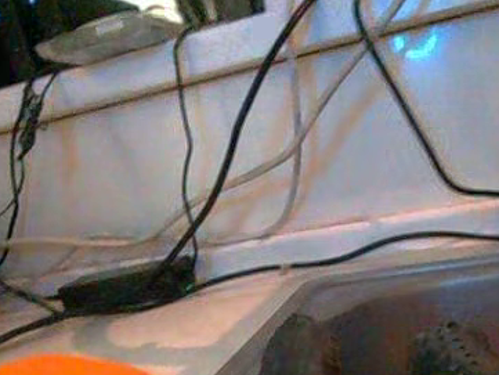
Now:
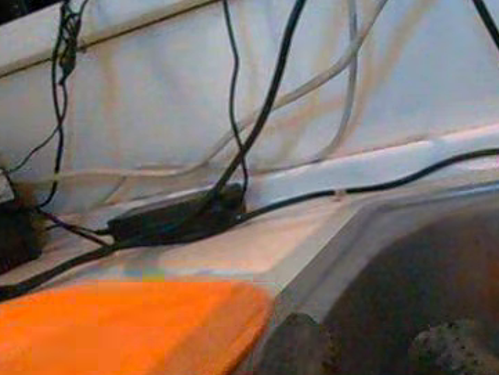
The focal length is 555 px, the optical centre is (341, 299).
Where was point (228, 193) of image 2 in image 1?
[179, 264]
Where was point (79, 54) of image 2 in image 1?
[39, 131]
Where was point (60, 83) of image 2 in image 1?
[18, 158]
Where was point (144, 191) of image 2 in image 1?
[97, 259]
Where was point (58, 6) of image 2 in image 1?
[22, 86]
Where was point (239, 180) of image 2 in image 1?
[190, 252]
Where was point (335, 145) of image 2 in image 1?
[281, 223]
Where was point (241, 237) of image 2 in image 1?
[190, 307]
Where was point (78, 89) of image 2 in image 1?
[36, 162]
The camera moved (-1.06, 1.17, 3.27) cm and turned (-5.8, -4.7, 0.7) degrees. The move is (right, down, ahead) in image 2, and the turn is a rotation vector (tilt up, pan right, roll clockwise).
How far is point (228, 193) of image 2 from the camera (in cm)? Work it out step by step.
Match in image 1: (179, 264)
Lens distortion: small
Corrected for the turn = (179, 264) rotated by (5.8, 4.7, -0.7) degrees = (225, 210)
Shift in y = 210 - 193 = 17 px
Pixels from centre = 210 - 299 = -89 px
Depth = (focal length * move down - pixels from centre * move ahead) / shift = (555 * 1.17 - (-89) * 3.27) / 17 = (649.35 - (-291.03)) / 17 = 940.38 / 17 = 55.3 cm
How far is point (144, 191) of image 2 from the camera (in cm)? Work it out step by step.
Match in image 1: (97, 259)
Lens distortion: small
Corrected for the turn = (97, 259) rotated by (5.8, 4.7, -0.7) degrees = (146, 207)
Shift in y = 207 - 191 = 16 px
Pixels from centre = 207 - 299 = -92 px
Depth = (focal length * move down - pixels from centre * move ahead) / shift = (555 * 1.17 - (-92) * 3.27) / 16 = (649.35 - (-300.84)) / 16 = 950.19 / 16 = 59.4 cm
